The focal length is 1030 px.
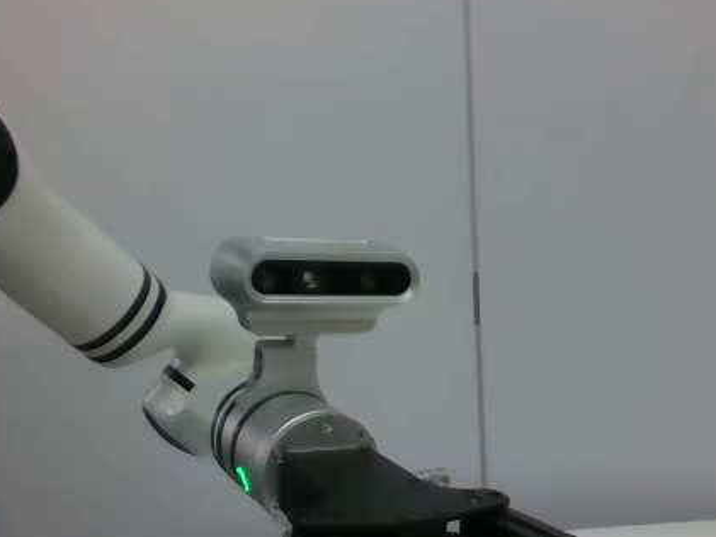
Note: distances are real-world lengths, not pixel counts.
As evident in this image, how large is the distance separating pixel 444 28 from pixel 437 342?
246mm

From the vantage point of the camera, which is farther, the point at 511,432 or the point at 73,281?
the point at 511,432

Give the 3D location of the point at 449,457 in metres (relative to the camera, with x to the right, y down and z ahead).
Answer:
(0.076, 0.157, 0.845)

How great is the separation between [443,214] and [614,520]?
29.7 centimetres

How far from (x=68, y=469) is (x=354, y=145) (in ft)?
1.13

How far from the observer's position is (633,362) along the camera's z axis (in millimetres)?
834

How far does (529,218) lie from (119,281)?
39.3 centimetres

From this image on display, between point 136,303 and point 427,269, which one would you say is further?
point 427,269

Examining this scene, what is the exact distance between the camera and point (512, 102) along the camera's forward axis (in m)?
0.81

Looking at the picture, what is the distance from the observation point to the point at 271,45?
79.9 centimetres

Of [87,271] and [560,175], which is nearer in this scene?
[87,271]

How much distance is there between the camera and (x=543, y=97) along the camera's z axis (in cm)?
80.4

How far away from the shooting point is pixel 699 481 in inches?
33.36

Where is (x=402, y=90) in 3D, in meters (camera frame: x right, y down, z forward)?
(0.034, -0.137, 0.803)

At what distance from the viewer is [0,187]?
0.46 meters

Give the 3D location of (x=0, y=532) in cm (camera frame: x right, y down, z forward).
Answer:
(-28.5, 21.2, 83.3)

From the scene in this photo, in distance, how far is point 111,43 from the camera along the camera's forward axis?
0.80m

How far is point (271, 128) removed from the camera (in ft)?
2.65

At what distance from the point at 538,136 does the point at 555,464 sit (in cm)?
27.0

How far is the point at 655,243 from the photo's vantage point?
82.1 centimetres

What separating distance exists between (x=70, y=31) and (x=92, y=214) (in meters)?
0.14
